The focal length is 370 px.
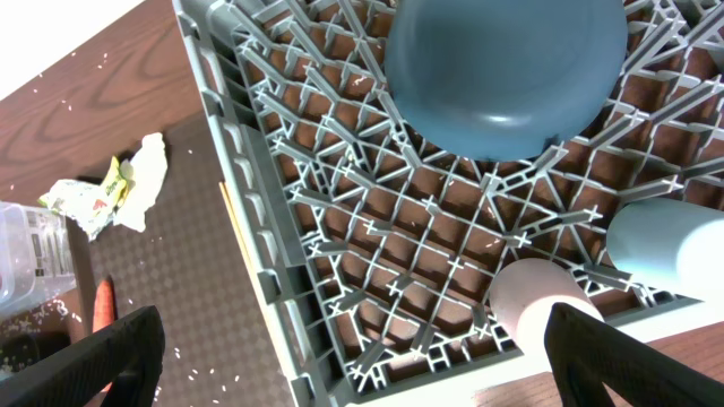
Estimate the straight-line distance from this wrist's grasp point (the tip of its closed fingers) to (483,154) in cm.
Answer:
24.9

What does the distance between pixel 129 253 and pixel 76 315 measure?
0.412ft

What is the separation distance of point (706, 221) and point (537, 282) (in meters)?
0.109

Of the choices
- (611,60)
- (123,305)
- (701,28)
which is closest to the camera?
(611,60)

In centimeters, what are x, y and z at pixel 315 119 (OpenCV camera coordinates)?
(-5.0, -9.5, 42.4)

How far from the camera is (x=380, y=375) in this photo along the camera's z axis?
36.9 centimetres

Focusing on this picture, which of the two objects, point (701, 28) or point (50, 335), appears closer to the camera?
point (701, 28)

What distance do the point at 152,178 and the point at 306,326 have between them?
0.959 feet

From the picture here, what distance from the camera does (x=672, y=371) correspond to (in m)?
0.063

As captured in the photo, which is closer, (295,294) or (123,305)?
(295,294)

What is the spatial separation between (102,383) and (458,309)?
1.102 feet

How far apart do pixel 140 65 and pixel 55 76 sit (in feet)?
0.543

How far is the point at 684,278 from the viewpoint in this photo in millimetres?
232

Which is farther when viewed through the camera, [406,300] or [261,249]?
[406,300]

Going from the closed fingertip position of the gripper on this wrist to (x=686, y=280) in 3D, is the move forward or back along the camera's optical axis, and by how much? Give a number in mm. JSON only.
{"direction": "forward", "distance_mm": 138}

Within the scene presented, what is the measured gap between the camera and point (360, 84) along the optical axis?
41.3 centimetres

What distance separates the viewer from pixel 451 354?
0.356m

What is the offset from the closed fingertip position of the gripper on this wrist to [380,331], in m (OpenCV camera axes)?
(0.023, 0.101, 0.286)

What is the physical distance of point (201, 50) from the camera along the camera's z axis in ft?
1.266

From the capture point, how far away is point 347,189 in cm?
40.4

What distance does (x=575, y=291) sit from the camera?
26.8cm

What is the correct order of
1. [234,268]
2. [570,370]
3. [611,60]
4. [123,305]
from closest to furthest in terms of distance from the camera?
[570,370]
[611,60]
[234,268]
[123,305]

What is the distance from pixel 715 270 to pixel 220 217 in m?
0.452

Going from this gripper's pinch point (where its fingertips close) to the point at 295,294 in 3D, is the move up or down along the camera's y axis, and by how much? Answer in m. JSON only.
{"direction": "down", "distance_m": 0.057}

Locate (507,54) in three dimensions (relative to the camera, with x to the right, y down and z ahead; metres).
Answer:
(0.115, -0.113, 0.281)

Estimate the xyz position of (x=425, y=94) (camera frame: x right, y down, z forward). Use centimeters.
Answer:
(5.5, -8.8, 30.0)

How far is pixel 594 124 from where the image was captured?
1.108 feet
